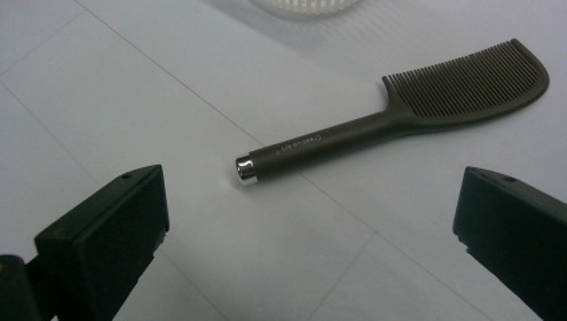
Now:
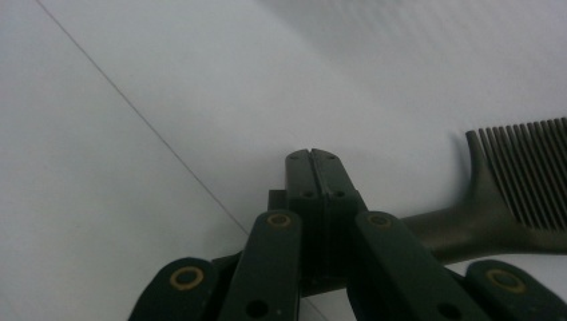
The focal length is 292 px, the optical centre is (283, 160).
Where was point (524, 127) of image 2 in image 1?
[412, 72]
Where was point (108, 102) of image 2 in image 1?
[178, 92]
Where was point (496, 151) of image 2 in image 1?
[399, 84]
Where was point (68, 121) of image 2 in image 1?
[155, 104]
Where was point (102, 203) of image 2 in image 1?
[177, 145]
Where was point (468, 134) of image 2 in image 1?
[383, 78]
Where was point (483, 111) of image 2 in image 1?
[391, 69]
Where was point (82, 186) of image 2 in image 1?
[164, 137]
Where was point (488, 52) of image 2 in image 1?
[389, 42]
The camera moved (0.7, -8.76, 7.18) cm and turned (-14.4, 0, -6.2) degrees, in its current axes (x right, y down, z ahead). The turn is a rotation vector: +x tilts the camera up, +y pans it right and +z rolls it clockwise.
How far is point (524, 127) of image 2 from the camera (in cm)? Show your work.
Match in image 1: (412, 72)
Lens distortion: small
Corrected for the turn = (412, 72) rotated by (14.4, 0, 6.2) degrees = (440, 1)
Parallax in y = 1 - 127 = -126 px
Pixels from centre = 1 - 160 = -159 px
Depth = (focal length * move down - pixels from centre * move ahead) / parallax = (292 * (-8.76) - (-159) * 7.18) / (-126) = (-2557.92 - (-1141.62)) / (-126) = -1416.3 / (-126) = 11.2 cm
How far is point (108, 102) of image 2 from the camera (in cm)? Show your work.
Match in image 1: (178, 92)
Lens distortion: small
Corrected for the turn = (178, 92) rotated by (14.4, 0, 6.2) degrees = (180, -5)
Parallax in y = -5 - 102 = -107 px
Pixels from centre = -5 - 160 = -165 px
Depth = (focal length * move down - pixels from centre * move ahead) / parallax = (292 * (-8.76) - (-165) * 7.18) / (-107) = (-2557.92 - (-1184.7)) / (-107) = -1373.22 / (-107) = 12.8 cm
